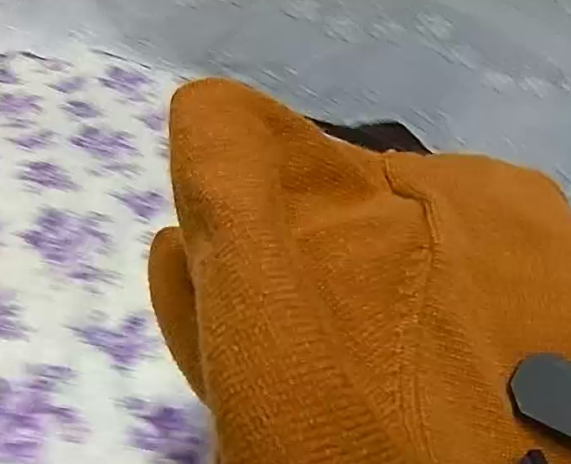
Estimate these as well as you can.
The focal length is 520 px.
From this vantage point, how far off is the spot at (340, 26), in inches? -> 26.8 in.
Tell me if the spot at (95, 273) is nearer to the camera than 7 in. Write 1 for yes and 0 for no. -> 0
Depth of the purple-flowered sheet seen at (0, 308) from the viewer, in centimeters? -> Depth: 29.0 cm.
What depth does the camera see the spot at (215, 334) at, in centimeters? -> I'd say 8.8 cm.
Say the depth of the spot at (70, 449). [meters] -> It's 0.229 m away.
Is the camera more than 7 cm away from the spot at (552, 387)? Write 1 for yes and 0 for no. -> 1
